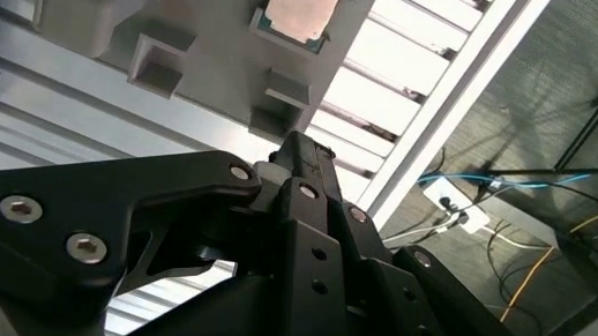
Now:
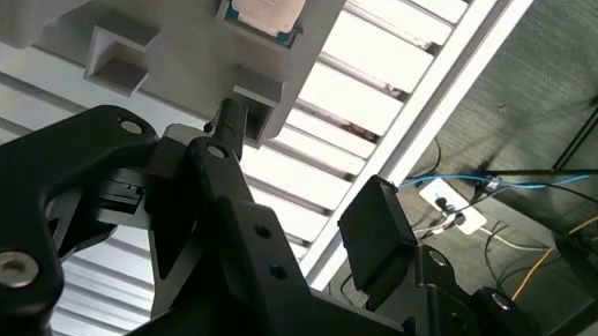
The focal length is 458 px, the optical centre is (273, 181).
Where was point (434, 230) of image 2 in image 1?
[438, 229]
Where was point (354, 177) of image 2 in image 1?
[373, 174]
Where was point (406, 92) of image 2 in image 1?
[424, 95]
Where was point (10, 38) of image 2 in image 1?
[86, 49]
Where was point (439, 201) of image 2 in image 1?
[443, 200]
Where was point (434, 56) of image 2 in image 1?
[450, 61]
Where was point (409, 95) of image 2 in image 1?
[426, 97]
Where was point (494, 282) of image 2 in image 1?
[497, 280]
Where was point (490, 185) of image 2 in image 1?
[493, 184]
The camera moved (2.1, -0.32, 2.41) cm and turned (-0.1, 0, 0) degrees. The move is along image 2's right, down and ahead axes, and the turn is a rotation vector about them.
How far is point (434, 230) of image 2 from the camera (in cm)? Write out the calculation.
In image 1: (438, 229)
Lens distortion: small
Corrected for the turn = (438, 229) rotated by (0.1, 0, 0) degrees = (438, 228)
Shift in x = 438 − 434 = 4 px, too small to triangulate
Depth by eye ≈ 140.7 cm
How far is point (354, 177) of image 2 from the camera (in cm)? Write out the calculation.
In image 1: (373, 174)
Lens distortion: small
Corrected for the turn = (373, 174) rotated by (0.1, 0, 0) degrees = (373, 173)
Shift in x = 373 − 354 = 19 px
Pixels from centre = 373 − 273 = 100 px
Depth = (focal length × move right − pixels from centre × move ahead) ÷ shift = (458 × 2.1 − 100 × 2.41) ÷ 19 = (961.8 − 241) ÷ 19 = 720.8 ÷ 19 = 37.9 cm
